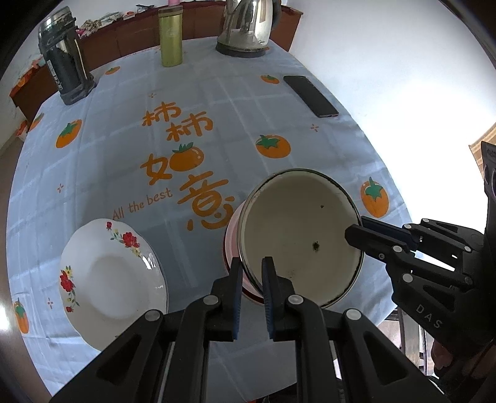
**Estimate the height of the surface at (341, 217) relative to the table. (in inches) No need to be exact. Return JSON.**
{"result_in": 5}

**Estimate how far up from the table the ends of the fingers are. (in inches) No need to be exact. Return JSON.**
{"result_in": 5}

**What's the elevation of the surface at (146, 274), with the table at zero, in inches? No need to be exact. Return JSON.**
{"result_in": 1}

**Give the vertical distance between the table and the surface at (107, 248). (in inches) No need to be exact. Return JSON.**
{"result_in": 1}

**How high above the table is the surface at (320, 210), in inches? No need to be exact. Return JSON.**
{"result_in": 5}

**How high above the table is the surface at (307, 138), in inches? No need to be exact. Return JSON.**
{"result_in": 0}

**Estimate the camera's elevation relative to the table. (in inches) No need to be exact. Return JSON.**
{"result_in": 10}

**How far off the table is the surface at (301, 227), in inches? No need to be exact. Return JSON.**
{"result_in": 4}

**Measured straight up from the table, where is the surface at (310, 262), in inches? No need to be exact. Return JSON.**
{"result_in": 4}

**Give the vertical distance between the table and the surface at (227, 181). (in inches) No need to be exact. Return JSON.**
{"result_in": 0}

